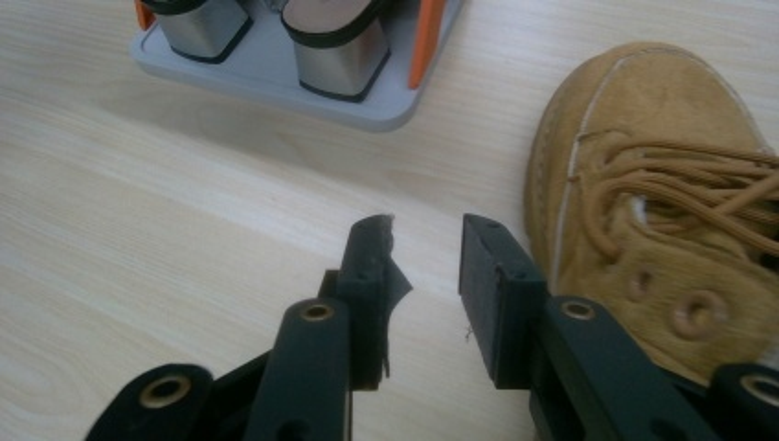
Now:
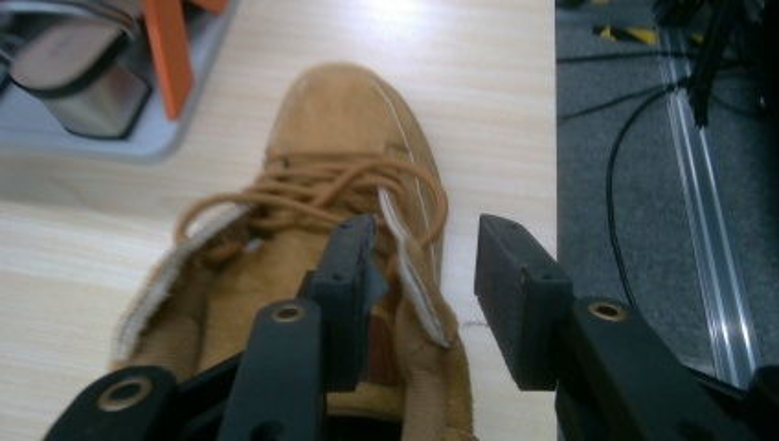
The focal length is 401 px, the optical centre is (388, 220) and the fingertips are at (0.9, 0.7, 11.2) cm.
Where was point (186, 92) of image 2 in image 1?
[428, 61]
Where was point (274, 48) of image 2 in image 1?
[519, 25]
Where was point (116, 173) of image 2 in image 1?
[343, 137]
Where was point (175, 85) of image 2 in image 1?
[426, 50]
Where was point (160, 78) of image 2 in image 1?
[416, 40]
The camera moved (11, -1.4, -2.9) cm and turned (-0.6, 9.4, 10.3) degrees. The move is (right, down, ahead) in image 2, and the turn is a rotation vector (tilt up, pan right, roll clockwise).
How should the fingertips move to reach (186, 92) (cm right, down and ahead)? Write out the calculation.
In image 1: (428, 61)
Lens distortion: small
Without the rotation = (428, 61) rotated by (0.6, -9.4, -10.3) degrees = (333, 57)
Parallax in x = 333 − 186 = 147 px
Pixels from centre = 333 − 388 = -55 px
Depth = (focal length × move right − pixels from centre × move ahead) ÷ parallax = (401 × 11 − (-55) × (-2.9)) ÷ 147 = (4411 − 159.5) ÷ 147 = 4251.5 ÷ 147 = 28.9 cm
Right of the camera ≈ -14.7 cm
Down from the camera ≈ -9.3 cm
From the fingertips = (right, down, depth) − fingertips = (-14.7, -9.3, 28.9) − (0.9, 0.7, 11.2) = (-15.6, -10.0, 17.7) cm
If I closed now, would that point be between the fingertips? no
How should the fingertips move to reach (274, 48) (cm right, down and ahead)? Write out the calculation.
In image 1: (519, 25)
Lens distortion: small
Without the rotation = (519, 25) rotated by (0.6, -9.4, -10.3) degrees = (414, 12)
Parallax in x = 414 − 274 = 140 px
Pixels from centre = 414 − 388 = 26 px
Depth = (focal length × move right − pixels from centre × move ahead) ÷ parallax = (401 × 11 − 26 × (-2.9)) ÷ 140 = (4411 − (-75.4)) ÷ 140 = 4486.4 ÷ 140 = 32.0 cm
Right of the camera ≈ -9.2 cm
Down from the camera ≈ -13.9 cm
From the fingertips = (right, down, depth) − fingertips = (-9.2, -13.9, 32.0) − (0.9, 0.7, 11.2) = (-10.1, -14.6, 20.8) cm
If I closed now, would that point be between the fingertips? no
